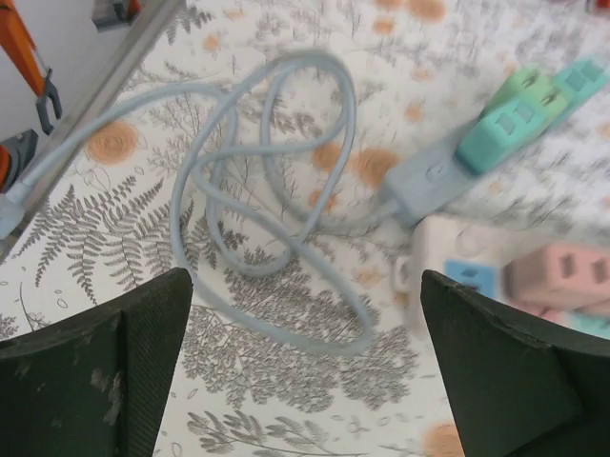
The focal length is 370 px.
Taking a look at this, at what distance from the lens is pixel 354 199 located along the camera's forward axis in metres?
0.294

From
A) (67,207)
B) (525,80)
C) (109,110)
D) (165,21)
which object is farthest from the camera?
(165,21)

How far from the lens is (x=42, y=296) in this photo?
252 millimetres

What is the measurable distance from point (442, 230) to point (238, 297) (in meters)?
0.148

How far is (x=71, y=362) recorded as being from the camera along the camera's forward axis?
0.076m

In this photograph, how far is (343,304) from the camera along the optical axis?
26.3 cm

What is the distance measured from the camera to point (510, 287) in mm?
238

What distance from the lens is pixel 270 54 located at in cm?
34.4

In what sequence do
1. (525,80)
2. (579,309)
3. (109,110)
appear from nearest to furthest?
(579,309) < (525,80) < (109,110)

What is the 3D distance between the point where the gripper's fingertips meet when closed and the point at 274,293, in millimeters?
118

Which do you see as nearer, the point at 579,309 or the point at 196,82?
the point at 579,309

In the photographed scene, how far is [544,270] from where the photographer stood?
0.207m

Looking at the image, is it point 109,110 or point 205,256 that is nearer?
point 205,256

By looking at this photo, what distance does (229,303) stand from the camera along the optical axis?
258 mm

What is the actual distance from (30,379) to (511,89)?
29.8 cm

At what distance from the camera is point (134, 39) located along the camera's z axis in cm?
35.1

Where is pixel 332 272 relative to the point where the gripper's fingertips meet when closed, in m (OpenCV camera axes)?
(0.021, 0.013, 0.121)

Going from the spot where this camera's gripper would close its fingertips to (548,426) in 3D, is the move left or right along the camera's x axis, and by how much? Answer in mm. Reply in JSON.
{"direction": "right", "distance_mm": 45}

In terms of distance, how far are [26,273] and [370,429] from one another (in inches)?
10.04

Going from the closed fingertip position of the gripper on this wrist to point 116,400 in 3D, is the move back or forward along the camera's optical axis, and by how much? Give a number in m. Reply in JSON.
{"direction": "back", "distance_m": 0.056}

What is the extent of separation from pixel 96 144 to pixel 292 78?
175 millimetres

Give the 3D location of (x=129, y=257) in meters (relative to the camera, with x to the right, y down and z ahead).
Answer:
(-0.123, 0.020, 0.266)

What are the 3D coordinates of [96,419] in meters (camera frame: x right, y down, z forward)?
(-0.047, 0.044, 0.085)

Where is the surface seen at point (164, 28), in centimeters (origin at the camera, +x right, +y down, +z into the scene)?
(-13.0, -19.1, 35.2)

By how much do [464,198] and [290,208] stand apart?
14.2 centimetres

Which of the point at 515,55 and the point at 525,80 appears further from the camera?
the point at 515,55

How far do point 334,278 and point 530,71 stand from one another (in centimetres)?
20.0
